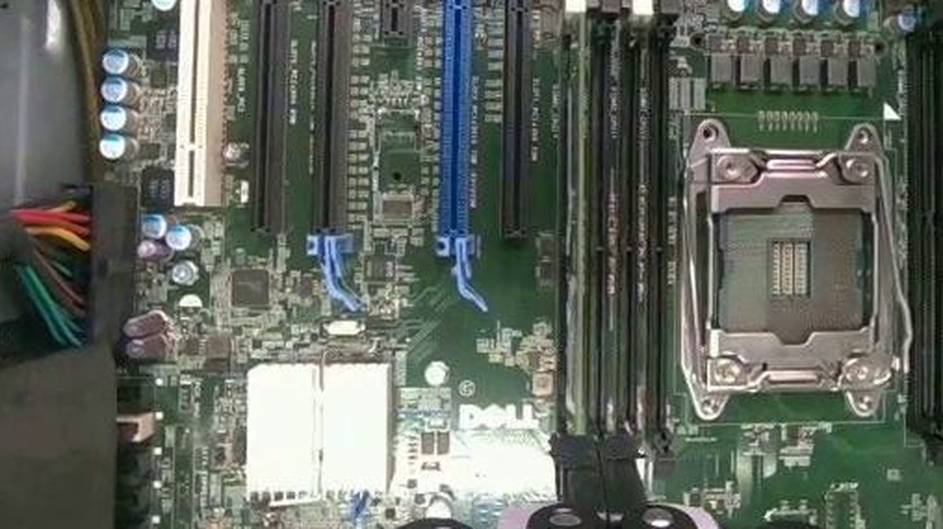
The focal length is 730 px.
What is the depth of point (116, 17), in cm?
24.4
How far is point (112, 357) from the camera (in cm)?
21.6
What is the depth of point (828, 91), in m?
0.262
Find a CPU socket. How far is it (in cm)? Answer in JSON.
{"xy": [787, 268], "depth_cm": 25.7}
